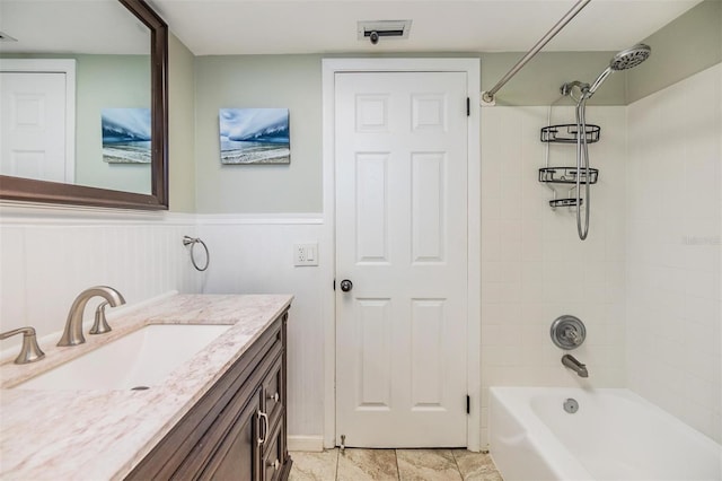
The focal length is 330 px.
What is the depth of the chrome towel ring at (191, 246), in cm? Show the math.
Opposite edges: (187, 235), (204, 271)
Physical size ≈ 21.9 cm
Apparent size = sqrt((204 - 187)^2 + (271 - 235)^2) = 40 px
Depth = focal length * physical size / apparent size = 330 * 21.9 / 40 = 180.7 cm
